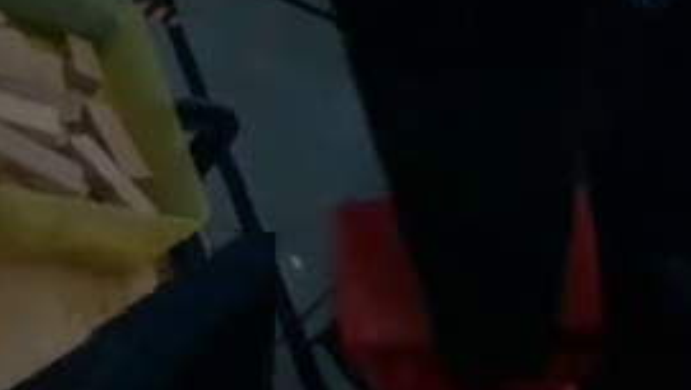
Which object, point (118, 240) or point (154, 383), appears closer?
point (154, 383)

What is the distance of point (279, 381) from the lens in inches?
75.42

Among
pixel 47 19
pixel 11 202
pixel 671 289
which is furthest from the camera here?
pixel 47 19

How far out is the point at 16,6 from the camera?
670 mm

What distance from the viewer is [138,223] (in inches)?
21.25

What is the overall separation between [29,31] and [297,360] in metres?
1.417

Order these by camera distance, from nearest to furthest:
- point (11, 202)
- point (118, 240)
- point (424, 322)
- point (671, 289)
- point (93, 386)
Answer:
1. point (93, 386)
2. point (671, 289)
3. point (424, 322)
4. point (11, 202)
5. point (118, 240)

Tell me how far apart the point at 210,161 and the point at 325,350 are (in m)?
1.384

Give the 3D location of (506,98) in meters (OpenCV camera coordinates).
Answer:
(0.020, -0.012, 0.100)

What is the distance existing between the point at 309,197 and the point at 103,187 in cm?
202.7

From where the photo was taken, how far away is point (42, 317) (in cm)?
51.6

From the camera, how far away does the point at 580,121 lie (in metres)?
0.098

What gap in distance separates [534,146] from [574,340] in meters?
0.025

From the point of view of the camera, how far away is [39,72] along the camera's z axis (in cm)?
60.9

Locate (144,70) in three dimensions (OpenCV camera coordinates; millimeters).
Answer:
(-161, -101, 667)

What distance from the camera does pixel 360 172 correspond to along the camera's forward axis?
9.674 feet

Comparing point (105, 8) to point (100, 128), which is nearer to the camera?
point (100, 128)

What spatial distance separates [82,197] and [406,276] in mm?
466

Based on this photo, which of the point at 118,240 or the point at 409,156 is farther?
the point at 118,240

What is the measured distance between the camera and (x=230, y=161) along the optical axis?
2441 mm

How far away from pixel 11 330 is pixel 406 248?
0.446m

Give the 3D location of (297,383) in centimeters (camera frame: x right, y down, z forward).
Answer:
(-10.8, 42.8, 195.2)

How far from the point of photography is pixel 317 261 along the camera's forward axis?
2.372 m
